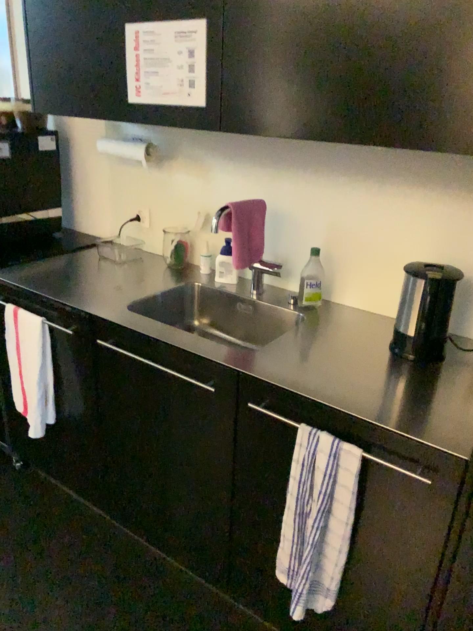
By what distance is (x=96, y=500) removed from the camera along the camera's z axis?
1.93 metres

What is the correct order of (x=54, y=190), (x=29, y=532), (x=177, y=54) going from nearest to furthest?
(x=177, y=54), (x=29, y=532), (x=54, y=190)

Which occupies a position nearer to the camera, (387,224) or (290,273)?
(387,224)

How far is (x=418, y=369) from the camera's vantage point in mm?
1343

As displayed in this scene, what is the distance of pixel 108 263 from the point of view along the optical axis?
2148 millimetres

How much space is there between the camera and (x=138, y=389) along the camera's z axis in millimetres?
1571

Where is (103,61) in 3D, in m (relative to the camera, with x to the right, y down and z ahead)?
(-0.41, -0.76, 1.62)

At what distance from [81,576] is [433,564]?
46.5 inches

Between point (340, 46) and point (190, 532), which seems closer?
point (340, 46)

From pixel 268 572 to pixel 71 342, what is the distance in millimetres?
933

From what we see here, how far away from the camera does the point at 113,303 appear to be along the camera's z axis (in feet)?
5.52

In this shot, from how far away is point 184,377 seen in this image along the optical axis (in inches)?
56.5

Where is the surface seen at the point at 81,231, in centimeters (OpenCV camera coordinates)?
(-73, -36, 246)

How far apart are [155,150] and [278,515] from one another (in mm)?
1420

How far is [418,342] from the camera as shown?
1354mm

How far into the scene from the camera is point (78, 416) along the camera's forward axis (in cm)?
182

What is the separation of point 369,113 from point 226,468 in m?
0.98

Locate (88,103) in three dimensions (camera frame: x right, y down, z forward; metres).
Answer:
(-0.48, -0.67, 1.71)

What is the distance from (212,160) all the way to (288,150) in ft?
1.07

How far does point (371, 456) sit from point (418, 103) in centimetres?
77

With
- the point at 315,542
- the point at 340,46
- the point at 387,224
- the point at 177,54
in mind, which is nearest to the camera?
the point at 340,46

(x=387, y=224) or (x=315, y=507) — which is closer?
(x=315, y=507)

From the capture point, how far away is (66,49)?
5.56ft
